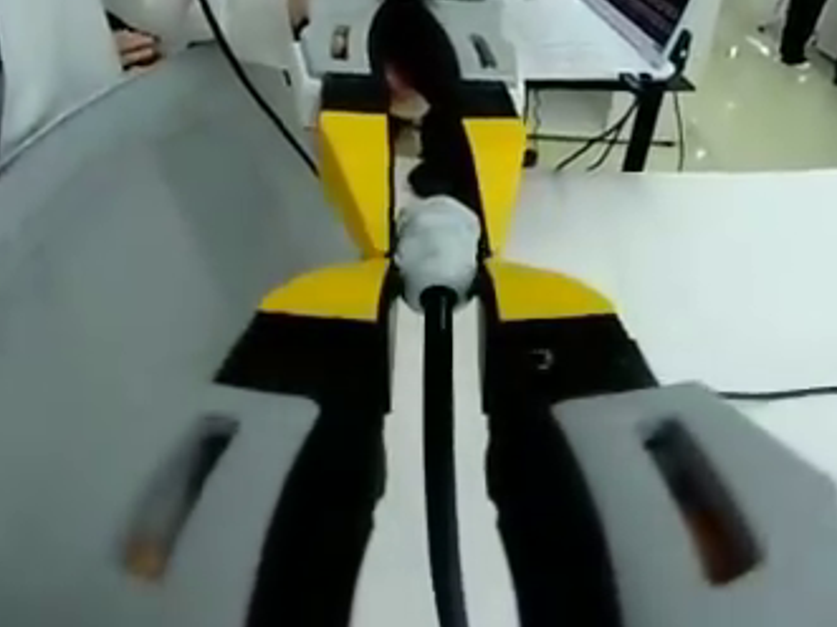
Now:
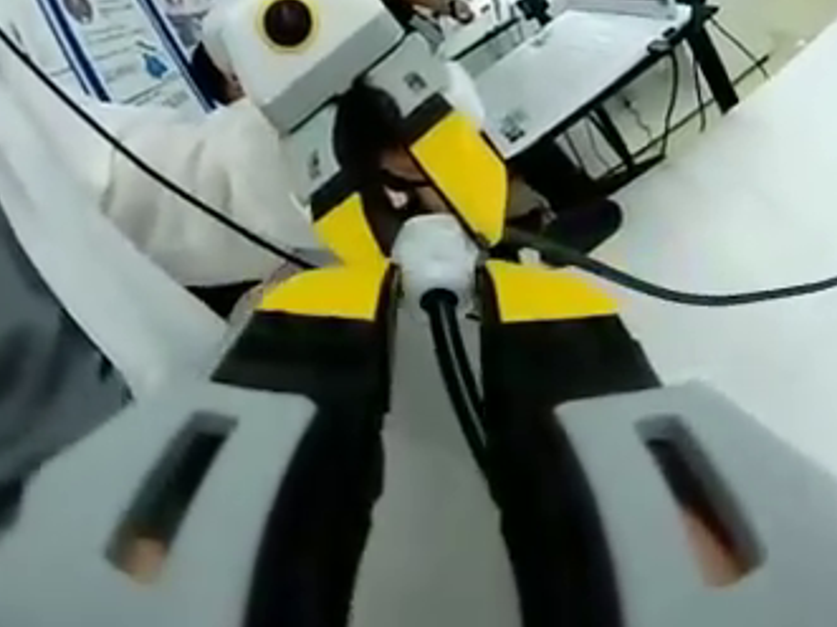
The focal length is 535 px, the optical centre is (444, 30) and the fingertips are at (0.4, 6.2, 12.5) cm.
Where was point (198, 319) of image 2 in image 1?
[101, 52]
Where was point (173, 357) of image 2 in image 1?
[60, 82]
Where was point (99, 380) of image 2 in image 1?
out of view
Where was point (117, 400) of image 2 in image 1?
out of view
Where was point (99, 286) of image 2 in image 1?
out of view
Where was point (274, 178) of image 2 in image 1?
out of view
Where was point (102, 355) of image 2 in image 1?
out of view
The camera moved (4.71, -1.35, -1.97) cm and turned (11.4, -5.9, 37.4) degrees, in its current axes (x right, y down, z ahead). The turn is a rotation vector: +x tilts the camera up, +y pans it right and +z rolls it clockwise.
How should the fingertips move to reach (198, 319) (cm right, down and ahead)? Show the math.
Match in image 1: (101, 52)
Lens distortion: too large to triangulate
Estimated depth ≈ 27.8 cm
Right of the camera ≈ -15.7 cm
Down from the camera ≈ 18.4 cm
From the fingertips = (right, down, depth) − fingertips = (-15.7, 18.4, 27.8) − (0.4, 6.2, 12.5) = (-16.1, 12.2, 15.3) cm
Between the fingers? no
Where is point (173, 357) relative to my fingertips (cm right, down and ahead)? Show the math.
Match in image 1: (60, 82)
Lens distortion: too large to triangulate
Estimated depth ≈ 23.4 cm
Right of the camera ≈ -15.5 cm
Down from the camera ≈ 18.7 cm
From the fingertips = (right, down, depth) − fingertips = (-15.5, 18.7, 23.4) − (0.4, 6.2, 12.5) = (-15.9, 12.5, 10.9) cm
Between the fingers? no
